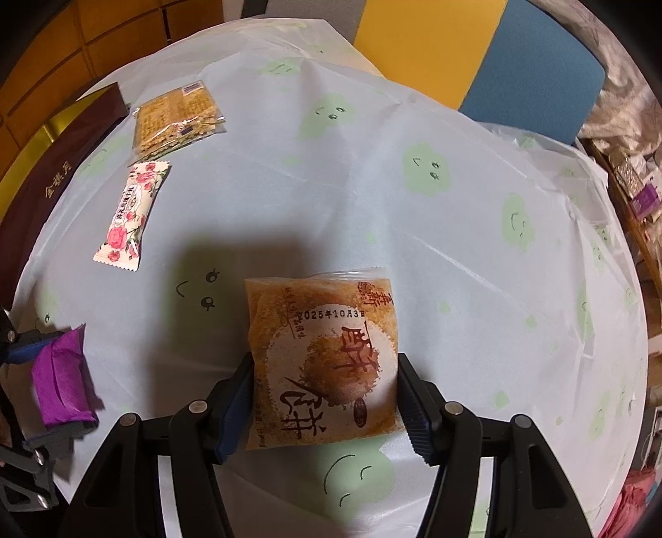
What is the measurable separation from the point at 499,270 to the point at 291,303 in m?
0.147

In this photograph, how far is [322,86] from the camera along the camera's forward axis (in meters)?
0.196

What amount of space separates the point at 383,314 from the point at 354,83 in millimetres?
252

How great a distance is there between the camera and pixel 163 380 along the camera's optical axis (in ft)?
0.346

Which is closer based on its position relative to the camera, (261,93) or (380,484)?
(380,484)

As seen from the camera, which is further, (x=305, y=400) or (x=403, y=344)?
(x=403, y=344)

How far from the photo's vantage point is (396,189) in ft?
0.535

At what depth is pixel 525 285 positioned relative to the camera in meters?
0.150

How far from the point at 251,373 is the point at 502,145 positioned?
1.145ft

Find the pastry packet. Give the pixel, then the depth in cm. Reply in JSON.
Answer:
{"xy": [325, 364], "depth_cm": 9.8}

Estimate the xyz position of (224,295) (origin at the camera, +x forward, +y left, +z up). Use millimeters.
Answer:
(125, 53, -4)

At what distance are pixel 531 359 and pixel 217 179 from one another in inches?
9.92

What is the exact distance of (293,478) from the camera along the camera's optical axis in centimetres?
9.7

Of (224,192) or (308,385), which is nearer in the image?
(308,385)

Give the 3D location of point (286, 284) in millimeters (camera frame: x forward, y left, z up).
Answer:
(116, 18, 2)

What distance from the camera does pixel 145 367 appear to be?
106 millimetres

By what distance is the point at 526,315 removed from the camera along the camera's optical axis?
141mm

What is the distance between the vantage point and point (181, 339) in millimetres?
114
